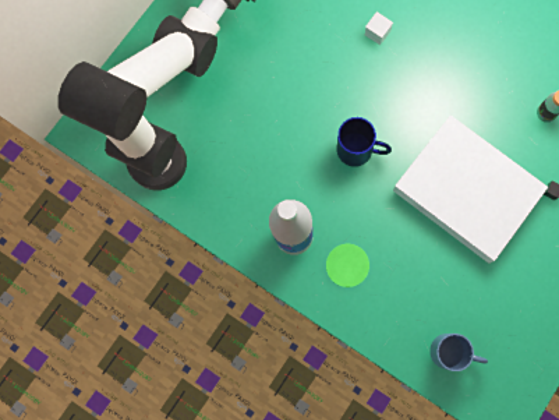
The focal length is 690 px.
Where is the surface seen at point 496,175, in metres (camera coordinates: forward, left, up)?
(1.355, -0.438, 0.069)

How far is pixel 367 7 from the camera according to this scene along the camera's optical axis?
1.485m

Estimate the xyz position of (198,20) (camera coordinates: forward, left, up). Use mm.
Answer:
(1353, 152, 365)

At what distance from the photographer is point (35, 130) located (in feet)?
4.678

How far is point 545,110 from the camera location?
1373mm

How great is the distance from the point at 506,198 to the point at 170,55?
2.288ft

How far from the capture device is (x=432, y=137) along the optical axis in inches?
54.21

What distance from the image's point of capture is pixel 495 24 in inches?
57.54

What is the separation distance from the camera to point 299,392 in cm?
225.8

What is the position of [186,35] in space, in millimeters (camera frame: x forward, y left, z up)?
(1341, 174, 332)

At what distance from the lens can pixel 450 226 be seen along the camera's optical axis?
4.403ft

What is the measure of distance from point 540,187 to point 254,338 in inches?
47.99

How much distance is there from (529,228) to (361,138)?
1.281 ft

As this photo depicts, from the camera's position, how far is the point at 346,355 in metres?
2.270

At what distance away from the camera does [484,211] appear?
1.343 metres
